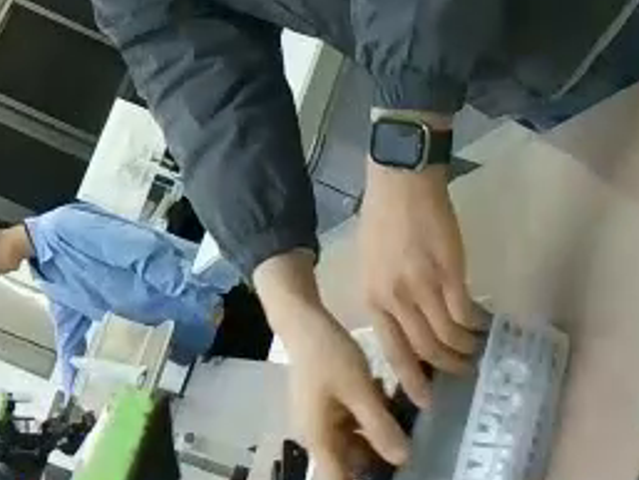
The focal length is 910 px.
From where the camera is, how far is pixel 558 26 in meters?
0.740

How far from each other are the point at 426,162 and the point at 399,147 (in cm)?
2.4

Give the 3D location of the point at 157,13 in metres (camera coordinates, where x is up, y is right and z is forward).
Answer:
(0.217, -0.158, 0.849)

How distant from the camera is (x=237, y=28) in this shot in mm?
854

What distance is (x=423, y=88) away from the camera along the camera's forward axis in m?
0.598

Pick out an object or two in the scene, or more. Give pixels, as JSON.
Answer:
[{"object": "blue shirt", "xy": [118, 267]}]

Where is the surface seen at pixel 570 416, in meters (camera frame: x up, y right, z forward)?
(-0.149, 0.206, 0.723)

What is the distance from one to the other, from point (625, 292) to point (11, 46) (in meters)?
5.136

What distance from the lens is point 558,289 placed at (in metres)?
0.827

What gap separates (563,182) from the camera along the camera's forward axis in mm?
884

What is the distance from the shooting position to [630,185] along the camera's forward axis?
2.440 ft

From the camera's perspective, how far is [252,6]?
0.824 metres

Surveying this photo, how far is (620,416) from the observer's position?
64.3 centimetres
